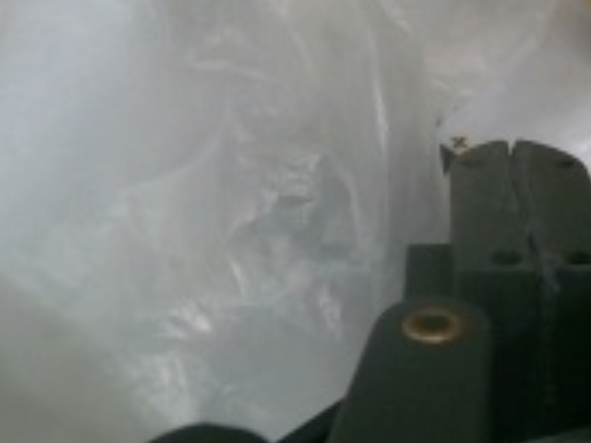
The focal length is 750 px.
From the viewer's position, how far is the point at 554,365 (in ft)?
0.245

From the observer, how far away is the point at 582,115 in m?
0.106

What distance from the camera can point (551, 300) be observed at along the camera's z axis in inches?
2.93

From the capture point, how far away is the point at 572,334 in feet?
0.244

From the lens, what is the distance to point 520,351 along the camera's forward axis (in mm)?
75

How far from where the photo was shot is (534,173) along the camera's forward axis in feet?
0.299
